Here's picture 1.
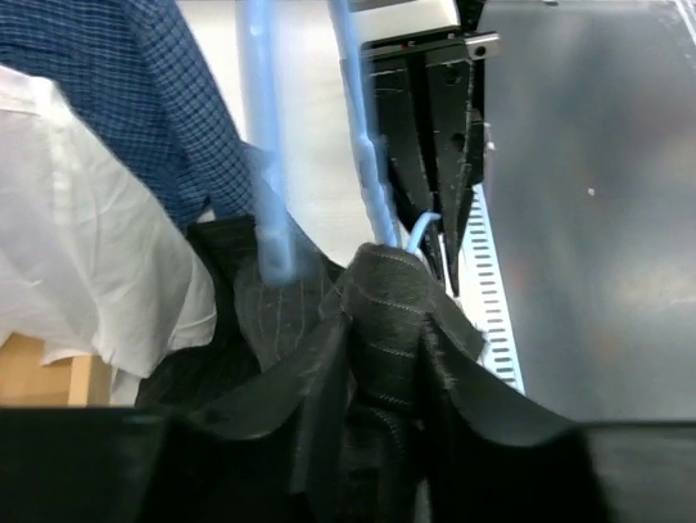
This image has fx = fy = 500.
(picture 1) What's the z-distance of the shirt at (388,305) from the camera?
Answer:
13.4 centimeters.
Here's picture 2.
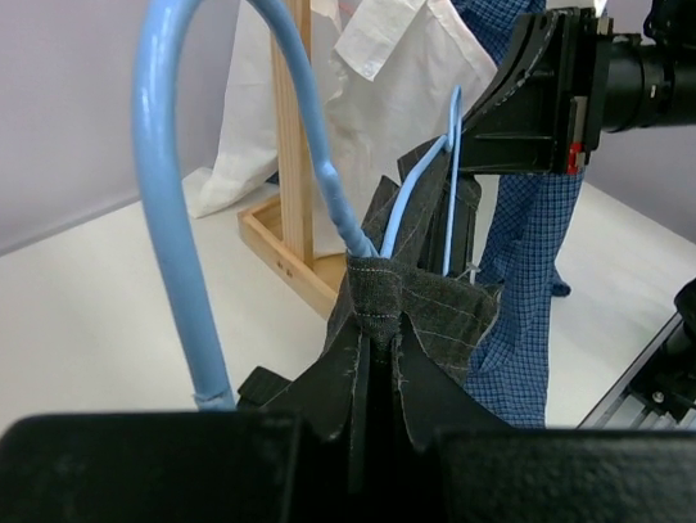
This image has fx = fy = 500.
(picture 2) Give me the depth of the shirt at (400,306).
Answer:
12.8 centimeters.
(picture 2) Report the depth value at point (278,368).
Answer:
63.1 centimeters.
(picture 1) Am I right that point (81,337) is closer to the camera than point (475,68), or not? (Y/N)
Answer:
N.
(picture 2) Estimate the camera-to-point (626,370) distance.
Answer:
64.4 centimeters.
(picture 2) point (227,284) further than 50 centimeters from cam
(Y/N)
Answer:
Y.
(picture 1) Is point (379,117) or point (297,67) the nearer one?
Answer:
Point (379,117).
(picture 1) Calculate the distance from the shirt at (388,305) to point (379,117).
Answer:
14.4 centimeters.
